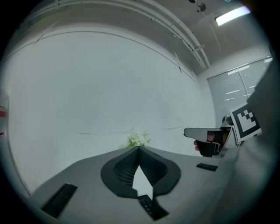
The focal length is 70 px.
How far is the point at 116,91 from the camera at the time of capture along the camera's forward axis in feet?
1.719

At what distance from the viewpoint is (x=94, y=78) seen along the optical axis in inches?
17.68

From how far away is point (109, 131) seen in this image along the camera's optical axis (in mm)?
447

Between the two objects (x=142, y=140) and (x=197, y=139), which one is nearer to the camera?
(x=197, y=139)

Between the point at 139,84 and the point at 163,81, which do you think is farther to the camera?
the point at 163,81

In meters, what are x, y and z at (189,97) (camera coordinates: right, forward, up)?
(0.985, 1.147, 0.288)

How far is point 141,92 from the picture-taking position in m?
0.634

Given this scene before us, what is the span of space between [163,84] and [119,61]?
61.4 centimetres

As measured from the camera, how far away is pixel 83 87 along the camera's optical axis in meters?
0.401

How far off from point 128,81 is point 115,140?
52.6cm

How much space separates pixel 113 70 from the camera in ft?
1.753

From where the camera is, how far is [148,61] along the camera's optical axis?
774mm

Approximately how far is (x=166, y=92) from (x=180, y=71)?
2.945 feet

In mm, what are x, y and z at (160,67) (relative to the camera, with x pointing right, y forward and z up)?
(306, 870, 667)

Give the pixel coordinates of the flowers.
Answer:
(137, 139)

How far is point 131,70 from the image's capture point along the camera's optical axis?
2.045ft

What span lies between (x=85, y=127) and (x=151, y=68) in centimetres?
94.0
